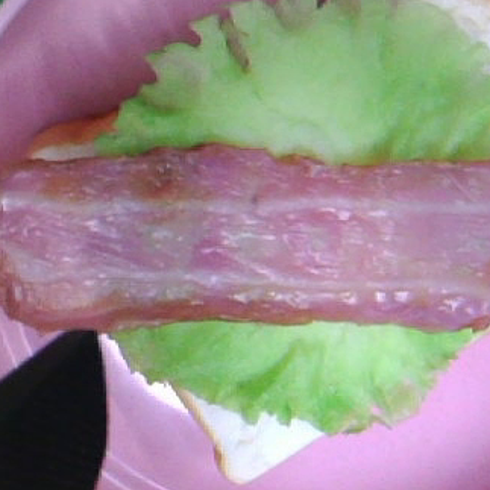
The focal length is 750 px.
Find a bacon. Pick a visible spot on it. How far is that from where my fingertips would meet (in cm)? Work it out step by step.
Where the fingertips would meet: pixel (321, 377), depth ≈ 12.1 cm
Bacon: pixel (208, 232), depth ≈ 17.6 cm
Forward = object depth - fingertip depth = 17.6 - 12.1 = 5.5 cm
Right of the fingertips ≈ -2.7 cm
Down from the fingertips ≈ -1.9 cm
Distance = √(forward² + right² + down²) = √(5.5² + (-2.7)² + (-1.9)²) = 6.4 cm
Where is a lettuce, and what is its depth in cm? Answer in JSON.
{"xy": [366, 76], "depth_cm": 18.2}
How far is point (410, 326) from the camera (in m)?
0.197
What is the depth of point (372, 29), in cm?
18.0
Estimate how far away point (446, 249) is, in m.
0.192
